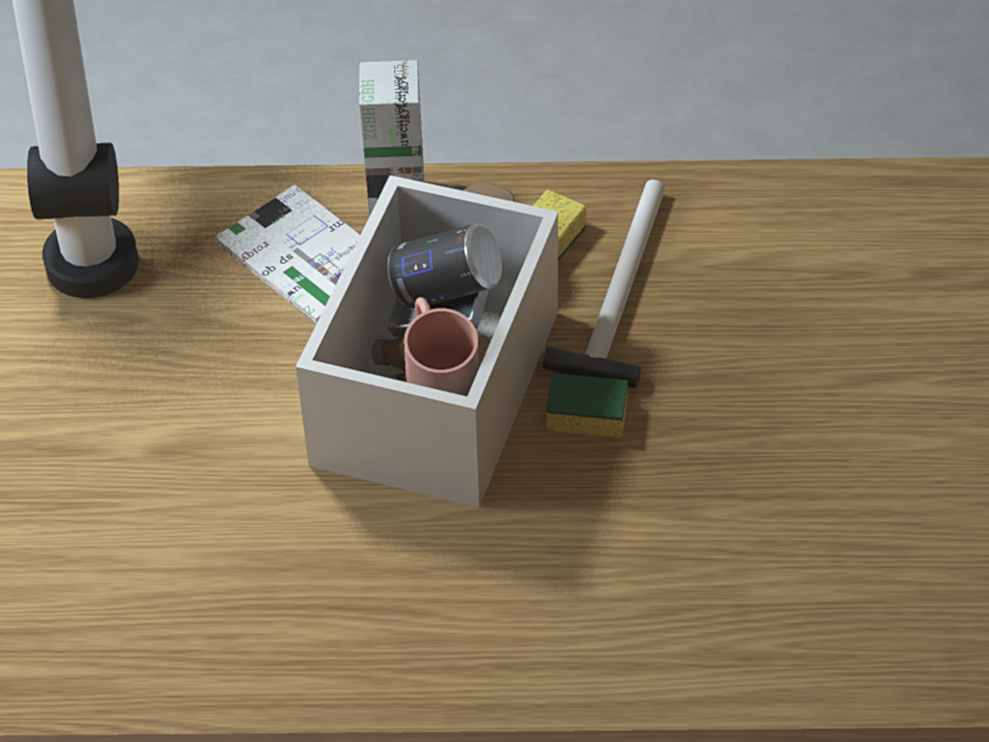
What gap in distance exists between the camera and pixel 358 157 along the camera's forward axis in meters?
3.687

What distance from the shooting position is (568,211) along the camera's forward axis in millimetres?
2675

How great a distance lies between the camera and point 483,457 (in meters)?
2.398

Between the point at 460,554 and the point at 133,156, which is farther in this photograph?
the point at 133,156

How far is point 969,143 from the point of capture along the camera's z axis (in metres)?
3.686

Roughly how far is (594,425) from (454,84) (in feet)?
4.721

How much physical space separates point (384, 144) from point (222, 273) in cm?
25.4

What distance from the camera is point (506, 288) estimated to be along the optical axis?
8.513 ft

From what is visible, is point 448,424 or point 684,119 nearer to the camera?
point 448,424

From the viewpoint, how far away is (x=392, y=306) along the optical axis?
2619mm

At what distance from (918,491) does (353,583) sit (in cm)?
62.6

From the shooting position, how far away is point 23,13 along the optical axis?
2.407 metres

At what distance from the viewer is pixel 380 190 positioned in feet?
8.774

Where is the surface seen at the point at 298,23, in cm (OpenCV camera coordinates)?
(-34.4, -61.1, 391.0)

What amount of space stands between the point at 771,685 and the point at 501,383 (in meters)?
0.433

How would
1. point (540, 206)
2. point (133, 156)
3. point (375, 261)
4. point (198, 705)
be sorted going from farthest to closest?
point (133, 156) → point (540, 206) → point (375, 261) → point (198, 705)

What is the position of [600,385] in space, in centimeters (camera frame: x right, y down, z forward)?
(11.9, 1.7, 249.7)
